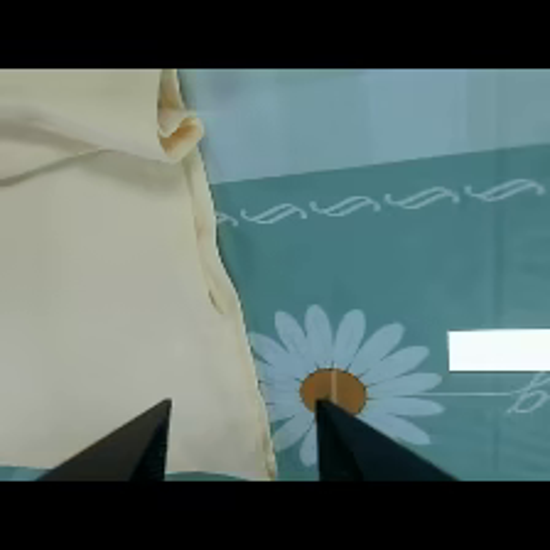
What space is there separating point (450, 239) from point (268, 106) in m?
0.11

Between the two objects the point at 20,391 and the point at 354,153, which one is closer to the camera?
the point at 354,153

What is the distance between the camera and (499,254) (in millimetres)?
282

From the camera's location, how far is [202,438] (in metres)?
0.38

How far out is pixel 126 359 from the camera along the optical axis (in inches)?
14.27

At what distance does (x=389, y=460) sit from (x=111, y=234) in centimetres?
22.2

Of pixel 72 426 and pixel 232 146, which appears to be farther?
pixel 72 426

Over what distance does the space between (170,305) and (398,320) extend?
0.13m

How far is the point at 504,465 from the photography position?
345 mm

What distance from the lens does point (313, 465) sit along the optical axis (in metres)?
0.38

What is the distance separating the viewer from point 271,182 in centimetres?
28.4

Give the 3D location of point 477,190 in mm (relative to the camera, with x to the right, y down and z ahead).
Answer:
(113, -55, 267)

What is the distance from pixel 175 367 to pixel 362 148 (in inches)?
6.88

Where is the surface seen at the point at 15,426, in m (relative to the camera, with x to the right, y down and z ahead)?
(-0.161, 0.087, 0.406)

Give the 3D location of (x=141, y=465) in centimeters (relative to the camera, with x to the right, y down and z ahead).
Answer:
(-2.6, 4.3, 15.2)

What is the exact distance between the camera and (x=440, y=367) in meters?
0.32

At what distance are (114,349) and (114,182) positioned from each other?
0.11m

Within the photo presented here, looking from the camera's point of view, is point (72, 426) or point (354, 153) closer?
point (354, 153)

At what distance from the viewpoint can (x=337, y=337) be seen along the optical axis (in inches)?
12.79

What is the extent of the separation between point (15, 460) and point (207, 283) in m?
0.22

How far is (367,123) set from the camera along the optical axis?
0.855ft
